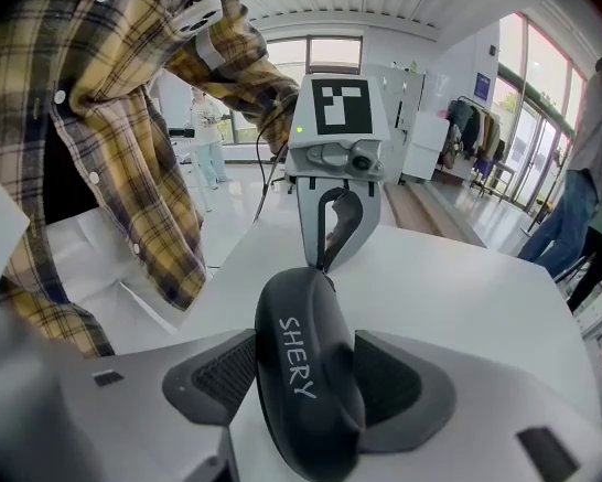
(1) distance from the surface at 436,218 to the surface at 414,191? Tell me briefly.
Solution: The distance of the surface at 436,218 from the surface at 414,191 is about 919 millimetres.
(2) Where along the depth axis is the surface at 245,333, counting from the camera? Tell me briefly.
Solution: The estimated depth of the surface at 245,333 from the camera is 96 millimetres.
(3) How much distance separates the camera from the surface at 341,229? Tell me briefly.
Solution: From the viewpoint of this photo, the surface at 341,229 is 193 millimetres away.
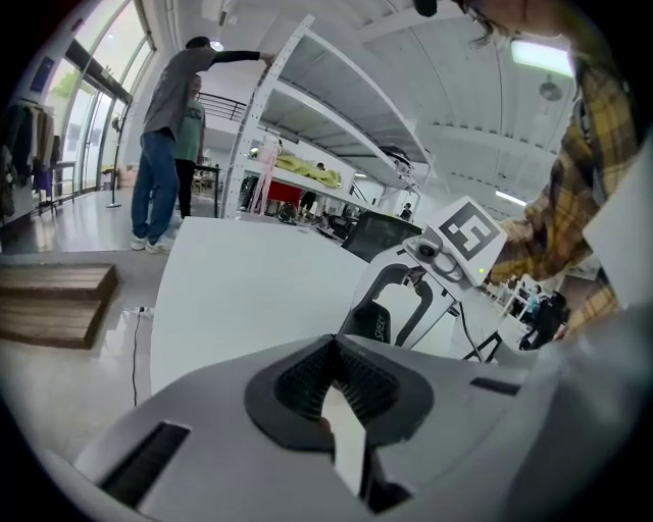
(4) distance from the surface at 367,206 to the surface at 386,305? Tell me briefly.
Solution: The distance of the surface at 367,206 from the surface at 386,305 is about 1082 millimetres.
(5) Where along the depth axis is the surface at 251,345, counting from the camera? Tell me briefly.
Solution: The estimated depth of the surface at 251,345 from the camera is 166 millimetres.
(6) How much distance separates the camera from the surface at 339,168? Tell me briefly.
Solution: From the viewpoint of this photo, the surface at 339,168 is 3600 millimetres away.
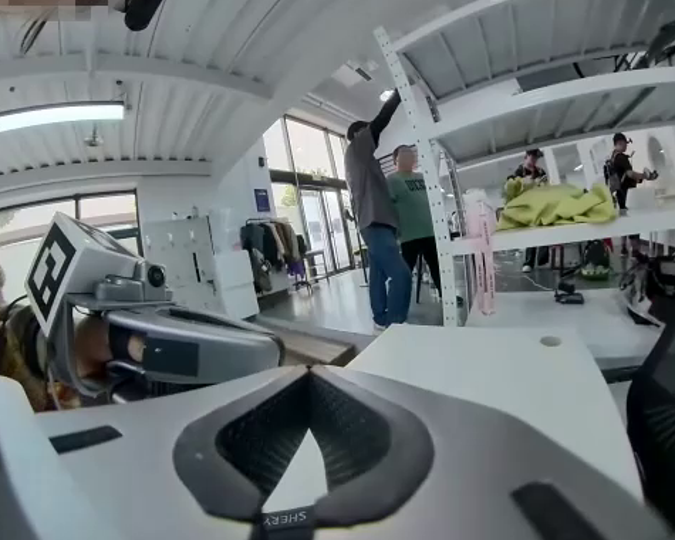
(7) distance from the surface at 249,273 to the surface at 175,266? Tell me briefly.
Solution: The distance of the surface at 249,273 from the surface at 175,266 is about 1141 millimetres.
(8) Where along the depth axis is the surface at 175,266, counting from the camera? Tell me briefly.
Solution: The estimated depth of the surface at 175,266 from the camera is 2527 millimetres.
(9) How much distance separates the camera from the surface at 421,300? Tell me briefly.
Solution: From the viewpoint of this photo, the surface at 421,300 is 2540 millimetres away.
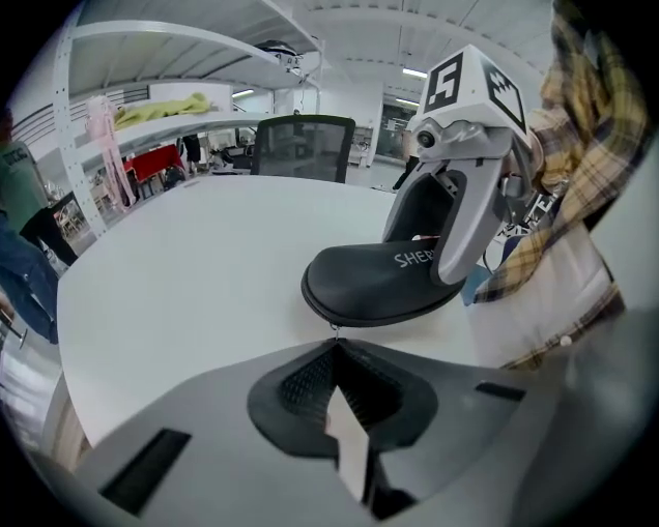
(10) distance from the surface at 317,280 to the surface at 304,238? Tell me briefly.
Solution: The distance of the surface at 317,280 from the surface at 304,238 is about 114 millimetres.
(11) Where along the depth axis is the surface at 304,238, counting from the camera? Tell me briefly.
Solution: The estimated depth of the surface at 304,238 from the camera is 216 millimetres.
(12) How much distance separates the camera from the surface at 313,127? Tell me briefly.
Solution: From the viewpoint of this photo, the surface at 313,127 is 589 millimetres away.
